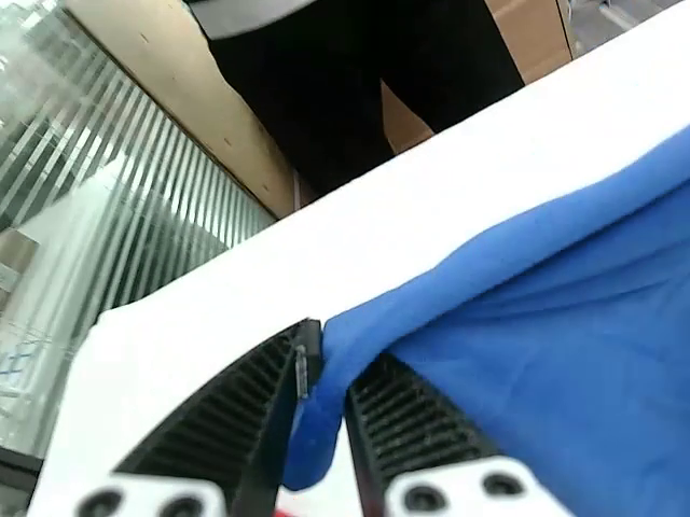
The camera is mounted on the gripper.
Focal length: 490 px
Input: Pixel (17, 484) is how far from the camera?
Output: Depth: 43.7 centimetres.
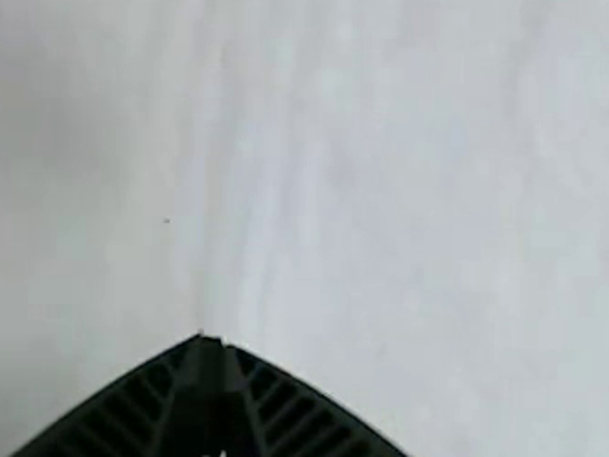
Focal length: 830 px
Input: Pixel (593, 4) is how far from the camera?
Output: Depth: 15.3 centimetres.
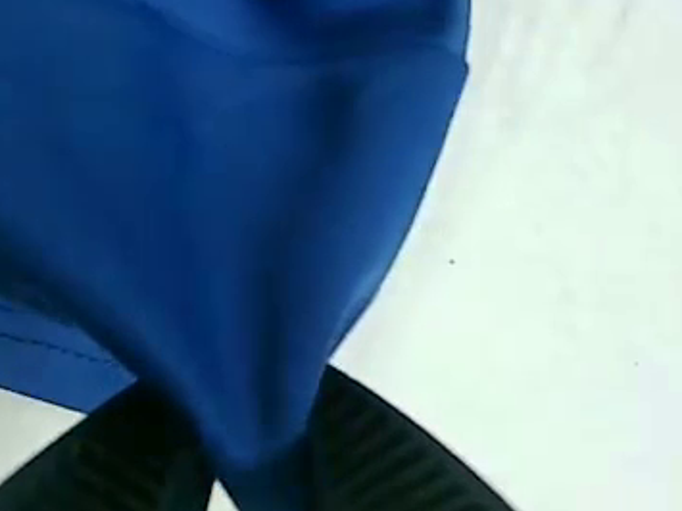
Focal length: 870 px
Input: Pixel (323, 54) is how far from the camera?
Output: Depth: 16.4 centimetres.
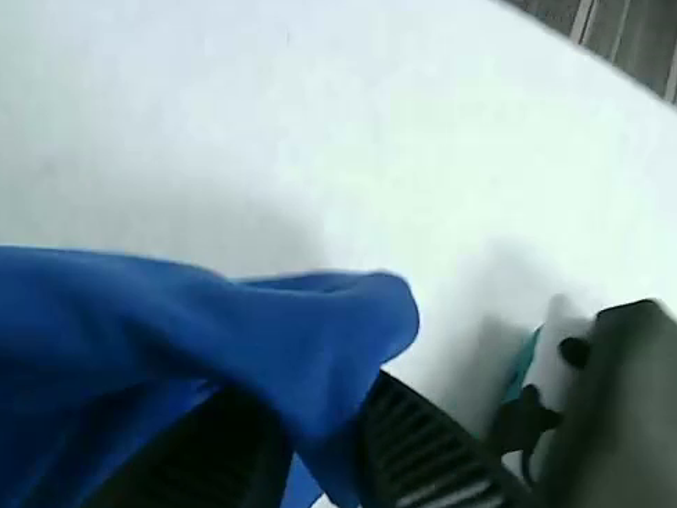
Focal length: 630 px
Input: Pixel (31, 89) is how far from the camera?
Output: Depth: 19.4 centimetres.
